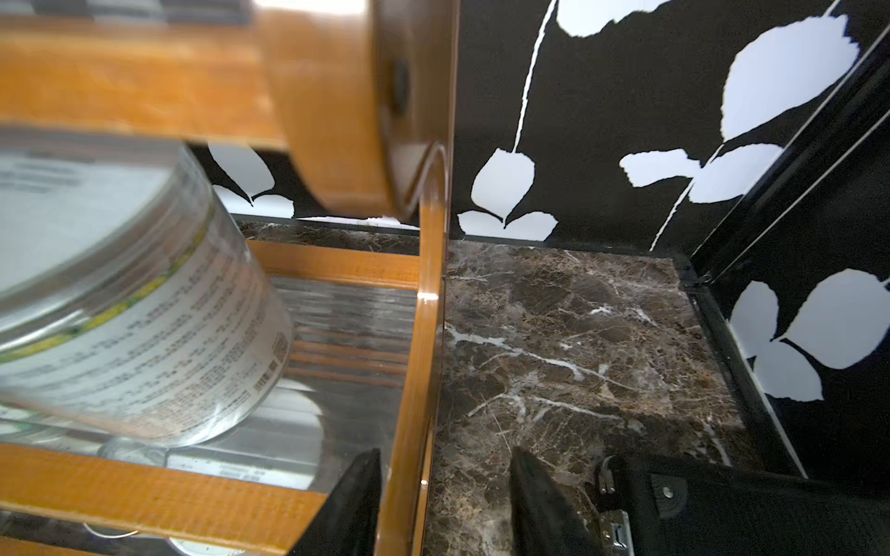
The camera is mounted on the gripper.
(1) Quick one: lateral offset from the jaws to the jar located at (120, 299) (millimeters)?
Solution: Close to 84 mm left.
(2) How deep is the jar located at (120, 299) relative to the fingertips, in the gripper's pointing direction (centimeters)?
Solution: 0.7 cm ahead.
